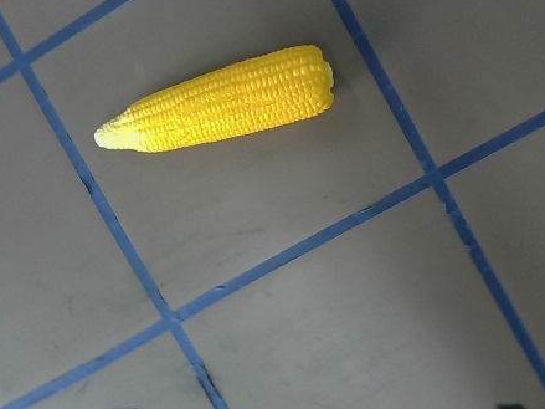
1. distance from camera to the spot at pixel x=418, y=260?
44.6 cm
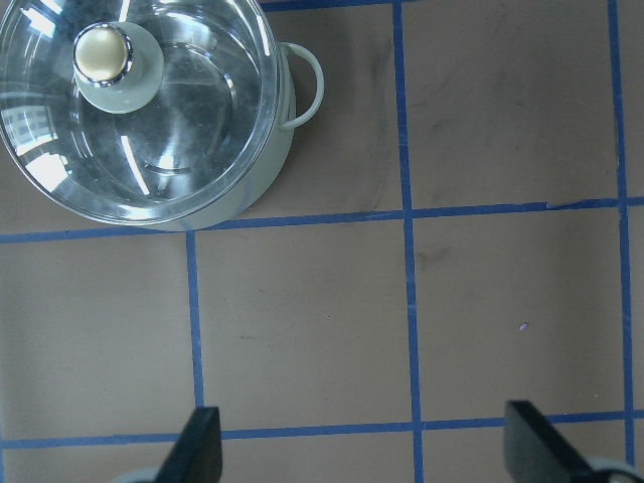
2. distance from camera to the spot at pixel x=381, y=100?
51.1 cm
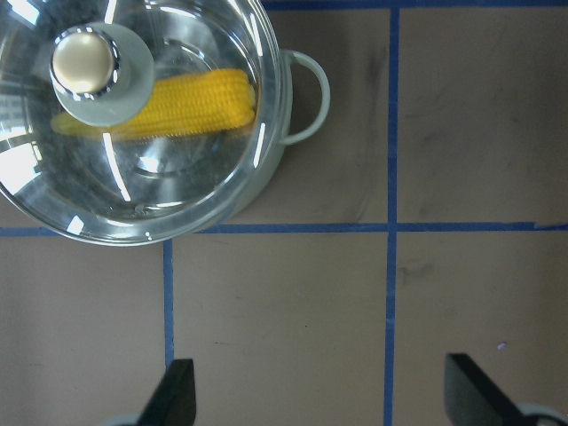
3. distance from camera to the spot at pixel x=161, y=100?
34.6 cm
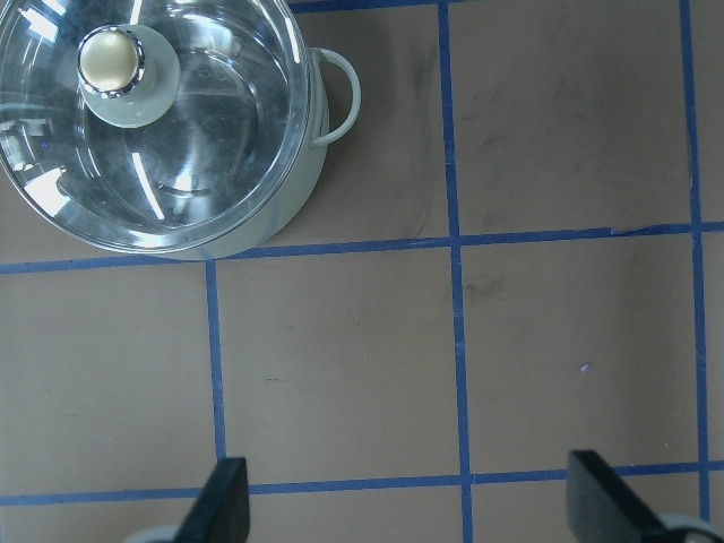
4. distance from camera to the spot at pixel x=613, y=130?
50.8 cm
